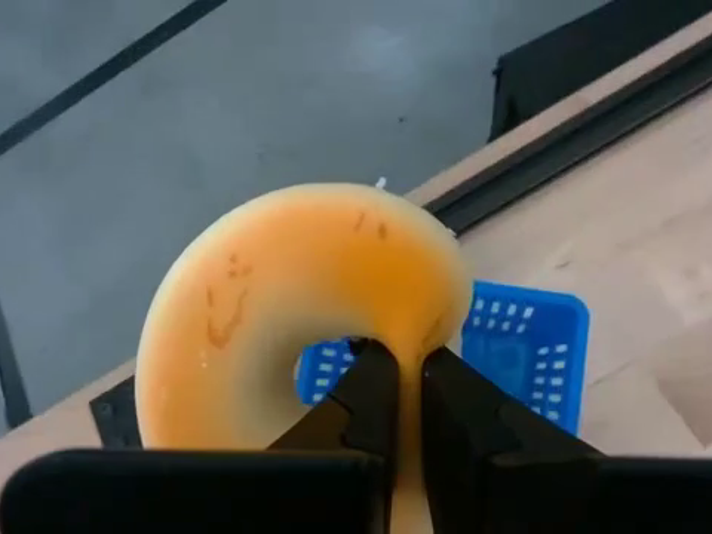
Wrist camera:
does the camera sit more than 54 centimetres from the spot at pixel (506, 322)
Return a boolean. False
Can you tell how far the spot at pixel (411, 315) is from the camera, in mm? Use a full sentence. From the viewpoint of this photo, the spot at pixel (411, 315) is 98 millimetres away.
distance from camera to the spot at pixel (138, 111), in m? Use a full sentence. Along the camera's viewing axis, the spot at pixel (138, 111) is 1.411 metres out.
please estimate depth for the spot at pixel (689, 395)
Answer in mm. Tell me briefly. The spot at pixel (689, 395) sits 227 millimetres from the camera.
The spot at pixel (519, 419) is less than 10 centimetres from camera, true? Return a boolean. True
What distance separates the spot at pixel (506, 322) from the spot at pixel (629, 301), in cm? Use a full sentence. As the crow flies, the spot at pixel (506, 322) to the spot at pixel (629, 301) is 6.8 centimetres.
